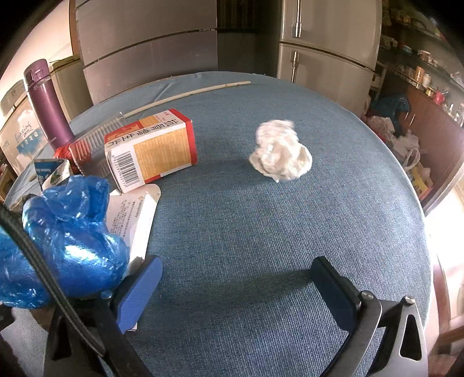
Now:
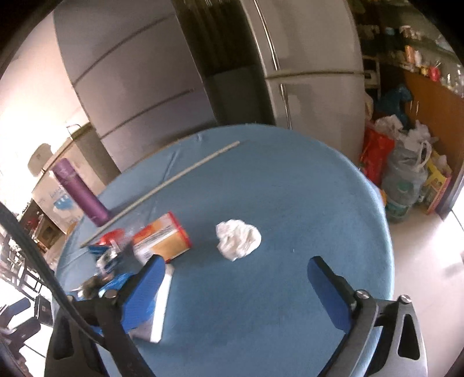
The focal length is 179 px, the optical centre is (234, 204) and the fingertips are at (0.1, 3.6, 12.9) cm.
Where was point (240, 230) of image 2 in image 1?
[291, 140]
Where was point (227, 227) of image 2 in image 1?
[275, 130]
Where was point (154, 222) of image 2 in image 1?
[146, 118]
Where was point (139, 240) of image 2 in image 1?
[118, 136]
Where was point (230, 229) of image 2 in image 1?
[279, 135]
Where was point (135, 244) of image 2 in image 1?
[109, 140]
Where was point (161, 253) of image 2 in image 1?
[147, 163]
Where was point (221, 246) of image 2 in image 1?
[265, 156]
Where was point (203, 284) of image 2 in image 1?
[219, 216]
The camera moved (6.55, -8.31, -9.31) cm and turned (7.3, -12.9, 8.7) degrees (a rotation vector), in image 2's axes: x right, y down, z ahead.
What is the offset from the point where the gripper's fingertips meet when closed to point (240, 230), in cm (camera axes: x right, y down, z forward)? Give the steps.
Same point in image 1: (291, 140)
Lens distortion: small
With the camera's turn undone = (291, 140) rotated by (-7.3, 12.9, -8.7) degrees = (326, 149)
Parallax in x = 326 - 240 = 86 px
Pixels from centre = 326 - 234 = 92 px
Depth = (focal length * move right - pixels from centre * move ahead) / parallax = (179 * 6.55 - 92 * (-9.31)) / 86 = (1172.45 - (-856.52)) / 86 = 2028.97 / 86 = 23.6 cm
Right of the camera = (x - centre x) * depth / focal length = (240 - 234) * 23.6 / 179 = 0.8 cm
Down from the camera = (y - centre y) * depth / focal length = (230 - 204) * 23.6 / 179 = 3.4 cm
From the fingertips = (right, down, depth) - fingertips = (0.8, 3.4, 23.6) - (0.1, 3.6, 12.9) = (0.7, -0.2, 10.7) cm
Between the fingers? no
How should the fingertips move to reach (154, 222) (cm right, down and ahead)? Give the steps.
Same point in image 1: (146, 118)
Lens distortion: too large to triangulate
Estimated depth ~ 27.0 cm
Right of the camera ~ -13.1 cm
Down from the camera ~ 2.9 cm
From the fingertips = (right, down, depth) - fingertips = (-13.1, 2.9, 27.0) - (0.1, 3.6, 12.9) = (-13.2, -0.7, 14.1) cm
Between the fingers? no
